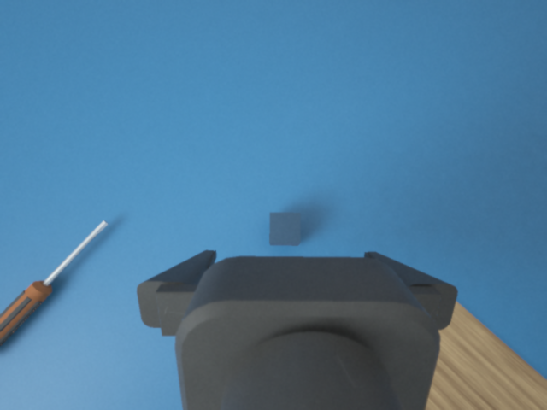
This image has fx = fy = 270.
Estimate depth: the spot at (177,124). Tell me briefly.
The depth is 24.3 cm.
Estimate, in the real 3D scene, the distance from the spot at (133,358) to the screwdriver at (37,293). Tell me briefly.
~8.5 cm
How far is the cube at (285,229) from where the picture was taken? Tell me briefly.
It's 19.7 cm away.
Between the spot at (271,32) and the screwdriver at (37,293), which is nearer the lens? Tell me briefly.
The screwdriver at (37,293), by the look of it.
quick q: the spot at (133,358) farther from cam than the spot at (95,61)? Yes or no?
No.
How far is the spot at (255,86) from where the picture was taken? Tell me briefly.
Estimated at 25.1 cm.
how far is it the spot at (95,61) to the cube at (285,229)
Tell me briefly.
It comes to 24.7 cm.
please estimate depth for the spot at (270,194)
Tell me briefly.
22.7 cm or so.
